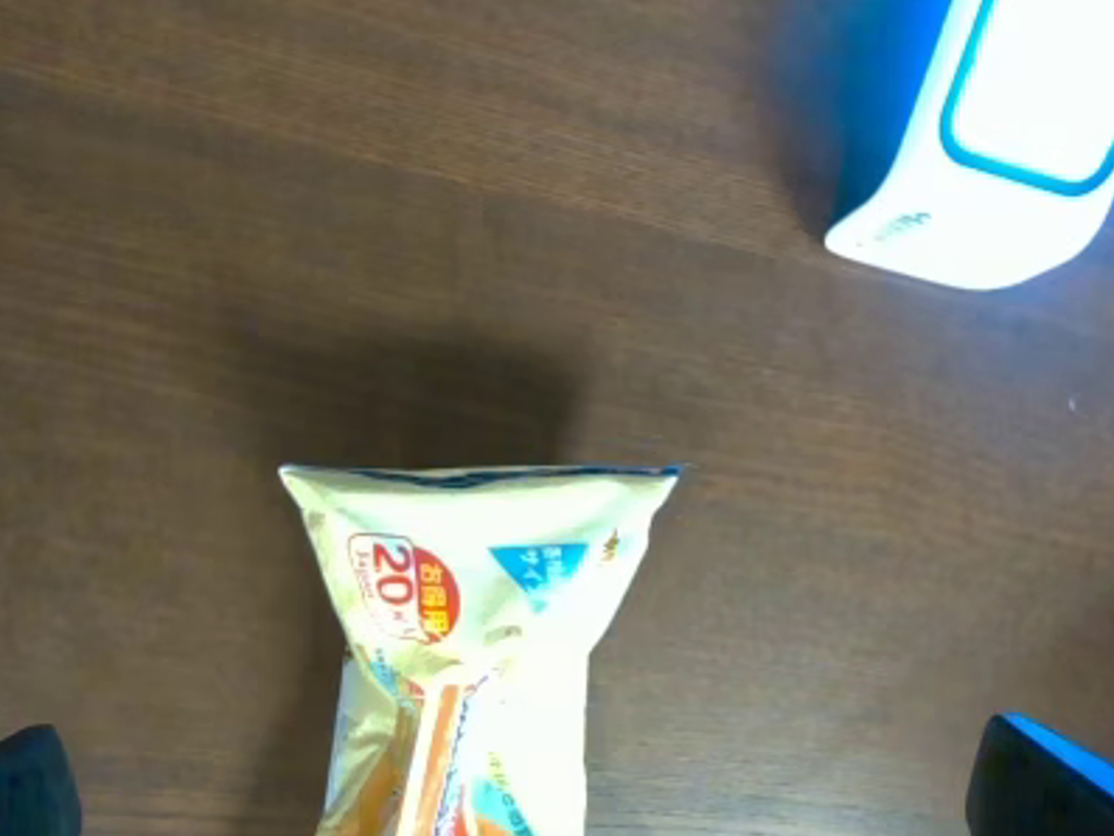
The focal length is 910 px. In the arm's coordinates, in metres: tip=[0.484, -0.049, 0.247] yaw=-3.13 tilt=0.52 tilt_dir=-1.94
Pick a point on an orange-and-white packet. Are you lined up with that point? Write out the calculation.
Orange-and-white packet: pixel (481, 559)
Where the gripper would land: (410, 592)
Error right in the picture ≈ 0.018 m
Error up in the picture ≈ 0.008 m
Picture right, in the arm's axes = (cos(yaw), sin(yaw)) = (cos(-3.13), sin(-3.13)) = (-1.000, -0.012)
Picture up, in the arm's axes = (-sin(yaw), cos(yaw)) = (0.012, -1.000)
Move = error right · picture right + error up · picture up = 0.018 · (-1.000, -0.012) + 0.008 · (0.012, -1.000) = (-0.018, -0.008) m
New position = tip + move = (0.484, -0.049) + (-0.018, -0.008) = (0.466, -0.057) m
Distance to move = √((-0.018)² + (-0.008)²) = 0.01970 m
Lined up (within 0.02 m)? 0.01970 < 0.02, so yes
